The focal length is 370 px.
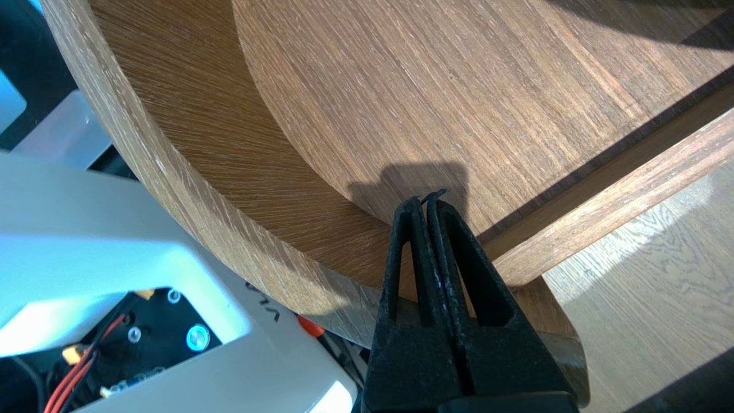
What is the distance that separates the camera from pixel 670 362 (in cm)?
61.6

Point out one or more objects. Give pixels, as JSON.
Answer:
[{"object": "open drawer", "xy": [188, 189]}]

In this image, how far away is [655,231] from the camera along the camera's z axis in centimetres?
62.6

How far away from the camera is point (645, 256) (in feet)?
2.07

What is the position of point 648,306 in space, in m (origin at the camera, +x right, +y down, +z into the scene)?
(0.483, 0.171, 0.627)

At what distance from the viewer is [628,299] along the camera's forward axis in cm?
63.7

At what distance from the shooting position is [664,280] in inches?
24.40

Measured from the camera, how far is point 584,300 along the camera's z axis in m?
0.66

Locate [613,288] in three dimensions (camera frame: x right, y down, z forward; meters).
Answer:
(0.434, 0.143, 0.645)

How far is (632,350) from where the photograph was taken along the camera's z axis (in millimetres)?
635

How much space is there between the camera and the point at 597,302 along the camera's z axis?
2.141 ft

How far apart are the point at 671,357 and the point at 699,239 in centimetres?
20.5

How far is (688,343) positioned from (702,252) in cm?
15.5
